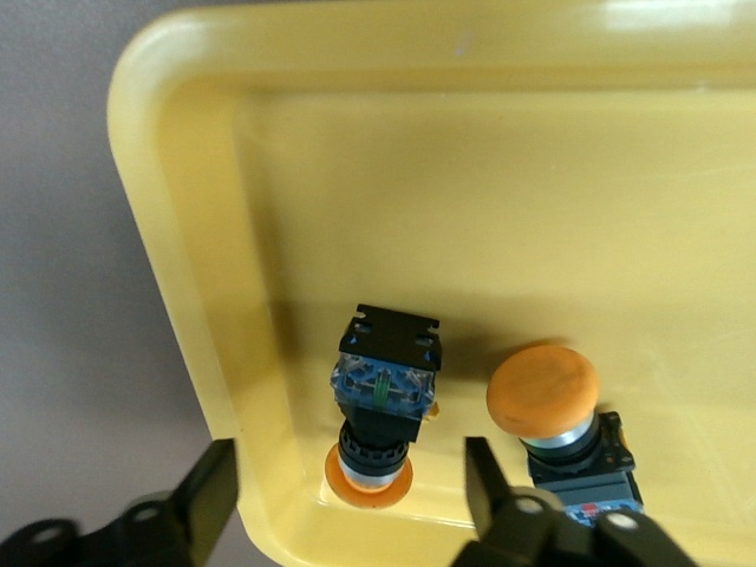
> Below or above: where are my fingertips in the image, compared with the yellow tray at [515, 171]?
below
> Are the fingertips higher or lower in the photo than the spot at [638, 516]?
higher
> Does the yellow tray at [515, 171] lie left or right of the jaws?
right
